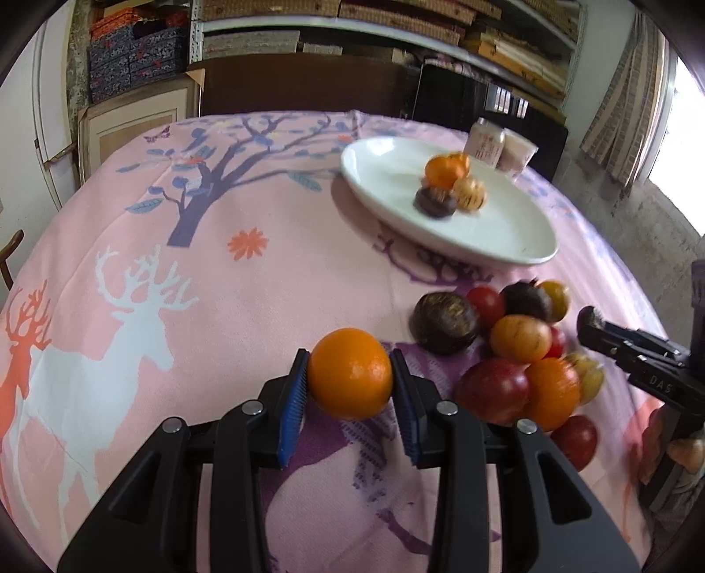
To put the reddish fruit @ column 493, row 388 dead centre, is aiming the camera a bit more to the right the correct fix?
Yes.
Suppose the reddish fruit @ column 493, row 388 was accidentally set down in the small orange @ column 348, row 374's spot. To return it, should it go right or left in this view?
Right.
